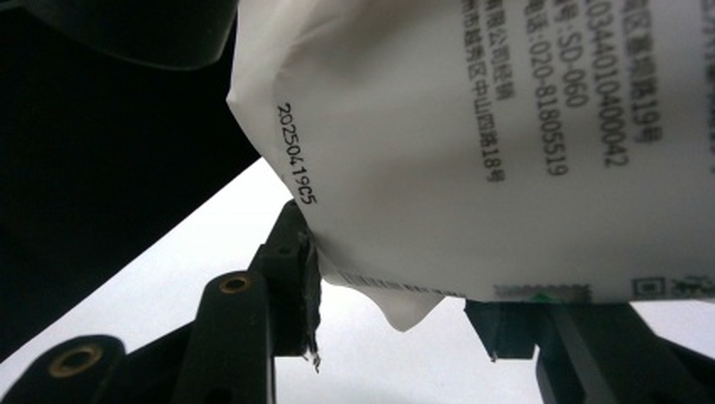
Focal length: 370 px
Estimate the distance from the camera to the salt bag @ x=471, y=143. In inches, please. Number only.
2.2
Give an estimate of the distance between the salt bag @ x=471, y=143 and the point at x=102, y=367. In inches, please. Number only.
2.5
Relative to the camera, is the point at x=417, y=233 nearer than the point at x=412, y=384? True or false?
true
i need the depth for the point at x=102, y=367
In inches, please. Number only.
2.0
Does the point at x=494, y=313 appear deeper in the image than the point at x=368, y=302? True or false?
false
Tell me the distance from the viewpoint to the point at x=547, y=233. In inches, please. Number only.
2.3
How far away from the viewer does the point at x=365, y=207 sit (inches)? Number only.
2.8
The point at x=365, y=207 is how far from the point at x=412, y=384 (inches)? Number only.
5.6
